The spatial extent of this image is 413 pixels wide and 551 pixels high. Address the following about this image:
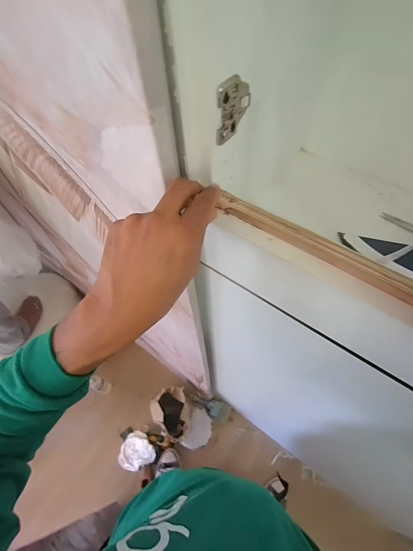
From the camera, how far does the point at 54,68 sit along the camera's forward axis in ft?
0.781

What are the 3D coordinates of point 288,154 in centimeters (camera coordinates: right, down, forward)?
(14.0, -20.7, 47.1)

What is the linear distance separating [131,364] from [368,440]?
3.970 feet

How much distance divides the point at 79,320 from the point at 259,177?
0.315 m

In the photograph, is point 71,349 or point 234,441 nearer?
point 71,349

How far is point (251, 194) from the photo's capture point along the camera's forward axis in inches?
16.53

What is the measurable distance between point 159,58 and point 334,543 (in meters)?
1.532

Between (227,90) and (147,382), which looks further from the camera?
(147,382)

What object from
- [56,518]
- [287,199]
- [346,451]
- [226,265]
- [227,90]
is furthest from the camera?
[346,451]

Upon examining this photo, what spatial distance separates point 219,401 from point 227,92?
55.11 inches

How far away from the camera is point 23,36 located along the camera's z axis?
23.3cm

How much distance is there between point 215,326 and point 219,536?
1118 millimetres

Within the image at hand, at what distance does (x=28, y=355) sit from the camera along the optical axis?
0.256m

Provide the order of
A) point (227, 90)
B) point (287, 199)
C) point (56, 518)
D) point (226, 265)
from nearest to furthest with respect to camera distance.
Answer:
point (227, 90) < point (226, 265) < point (287, 199) < point (56, 518)

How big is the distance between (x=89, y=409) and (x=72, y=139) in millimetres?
1427

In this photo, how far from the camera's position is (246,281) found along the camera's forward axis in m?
0.381

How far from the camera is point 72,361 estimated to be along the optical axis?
244mm

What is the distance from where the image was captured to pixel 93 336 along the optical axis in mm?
234

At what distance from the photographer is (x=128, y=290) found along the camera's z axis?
22.3 cm

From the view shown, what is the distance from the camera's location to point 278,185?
1.531 ft

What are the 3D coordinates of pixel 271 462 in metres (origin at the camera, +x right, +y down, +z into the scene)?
(0.293, 0.848, 1.247)

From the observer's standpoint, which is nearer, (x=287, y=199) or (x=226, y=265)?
(x=226, y=265)

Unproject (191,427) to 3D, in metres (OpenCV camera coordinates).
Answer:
(-0.068, 0.711, 1.289)
